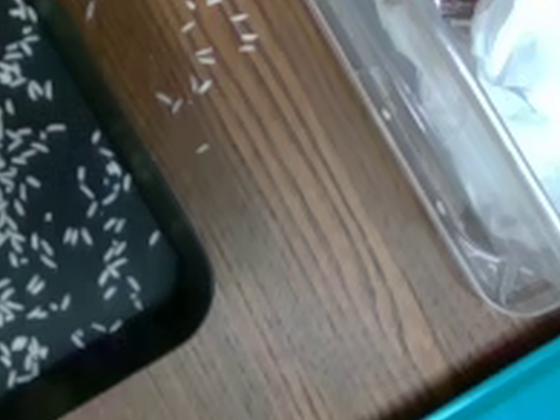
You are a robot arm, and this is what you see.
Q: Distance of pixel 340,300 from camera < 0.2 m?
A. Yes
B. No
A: B
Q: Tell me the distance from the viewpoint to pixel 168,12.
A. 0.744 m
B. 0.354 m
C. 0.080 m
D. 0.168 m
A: B
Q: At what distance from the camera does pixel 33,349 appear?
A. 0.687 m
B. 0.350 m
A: B
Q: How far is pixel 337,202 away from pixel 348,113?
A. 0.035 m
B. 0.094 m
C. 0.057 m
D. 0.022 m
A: A
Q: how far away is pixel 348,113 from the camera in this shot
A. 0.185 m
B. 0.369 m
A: B
